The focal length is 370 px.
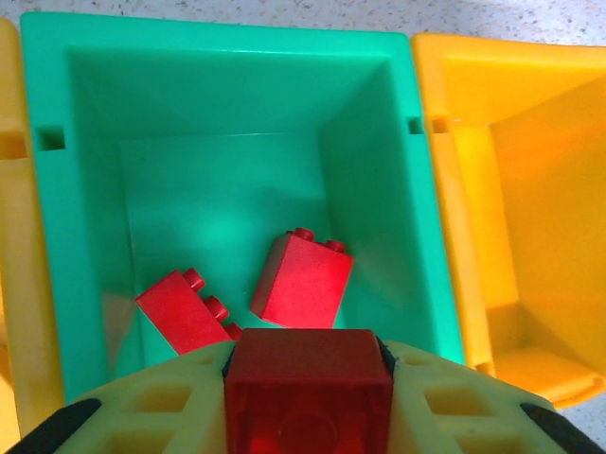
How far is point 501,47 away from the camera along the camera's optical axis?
144 mm

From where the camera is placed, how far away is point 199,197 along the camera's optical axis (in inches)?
7.01

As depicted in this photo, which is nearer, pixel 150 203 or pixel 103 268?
pixel 103 268

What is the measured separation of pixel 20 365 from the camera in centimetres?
9.1

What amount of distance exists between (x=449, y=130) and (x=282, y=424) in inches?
4.34

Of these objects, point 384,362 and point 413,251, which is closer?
point 384,362

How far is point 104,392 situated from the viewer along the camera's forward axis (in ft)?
0.211

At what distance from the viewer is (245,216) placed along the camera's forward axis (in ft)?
0.604

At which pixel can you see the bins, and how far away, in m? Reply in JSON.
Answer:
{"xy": [379, 142], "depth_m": 0.142}

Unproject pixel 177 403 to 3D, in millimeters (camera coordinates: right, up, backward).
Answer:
(-24, -33, -69)

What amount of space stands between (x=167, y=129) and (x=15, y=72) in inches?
2.78

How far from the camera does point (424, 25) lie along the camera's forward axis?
233 mm

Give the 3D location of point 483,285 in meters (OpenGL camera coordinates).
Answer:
(0.111, -0.036, -0.225)

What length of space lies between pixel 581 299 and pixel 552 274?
0.019 meters

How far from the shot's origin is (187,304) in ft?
0.474

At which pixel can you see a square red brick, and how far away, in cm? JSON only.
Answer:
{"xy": [308, 378], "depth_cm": 7.0}

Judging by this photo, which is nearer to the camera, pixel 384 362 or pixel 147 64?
pixel 384 362

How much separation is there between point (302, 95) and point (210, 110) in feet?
0.126

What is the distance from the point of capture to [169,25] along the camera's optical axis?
10.7 cm
